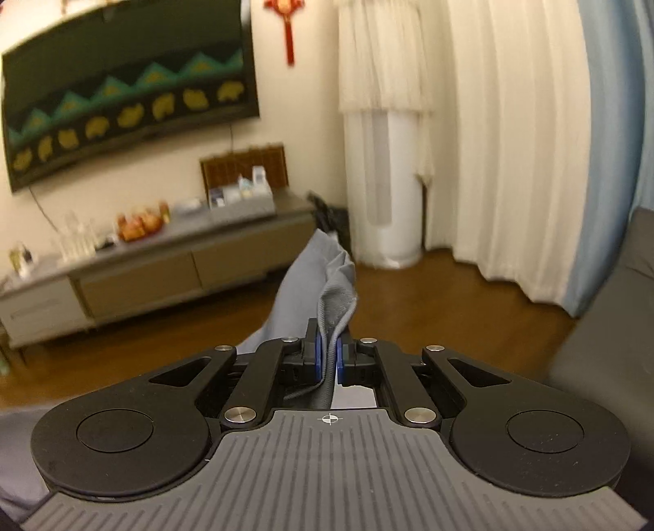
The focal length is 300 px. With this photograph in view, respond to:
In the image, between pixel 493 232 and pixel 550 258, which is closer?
pixel 550 258

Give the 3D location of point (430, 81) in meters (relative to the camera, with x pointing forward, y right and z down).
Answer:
(1.260, 0.478, -0.900)

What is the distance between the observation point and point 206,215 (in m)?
1.353

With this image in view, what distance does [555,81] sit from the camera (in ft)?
2.557

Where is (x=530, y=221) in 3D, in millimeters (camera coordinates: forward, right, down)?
(1164, 888, -188)

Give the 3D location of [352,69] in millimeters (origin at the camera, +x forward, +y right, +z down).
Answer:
(1236, 88, -917)

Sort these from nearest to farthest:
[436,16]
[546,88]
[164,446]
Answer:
[164,446]
[546,88]
[436,16]

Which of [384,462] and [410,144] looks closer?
[384,462]

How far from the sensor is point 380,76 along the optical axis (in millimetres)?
1182

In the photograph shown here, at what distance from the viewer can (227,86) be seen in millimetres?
1231

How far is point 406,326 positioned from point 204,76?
1.471m

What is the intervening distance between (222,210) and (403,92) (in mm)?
958

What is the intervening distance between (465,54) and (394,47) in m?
0.336

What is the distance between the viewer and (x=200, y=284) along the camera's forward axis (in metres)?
1.261

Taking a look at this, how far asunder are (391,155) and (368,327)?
0.802 m

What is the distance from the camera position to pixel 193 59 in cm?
109.6

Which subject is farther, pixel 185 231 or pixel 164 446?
pixel 185 231

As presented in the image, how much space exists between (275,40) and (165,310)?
156.7 cm

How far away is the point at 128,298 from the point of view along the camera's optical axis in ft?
3.673

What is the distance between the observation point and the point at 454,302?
4.414 feet

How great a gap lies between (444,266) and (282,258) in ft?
2.947

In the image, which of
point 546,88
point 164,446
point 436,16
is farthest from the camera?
point 436,16

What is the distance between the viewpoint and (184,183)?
1.423 metres
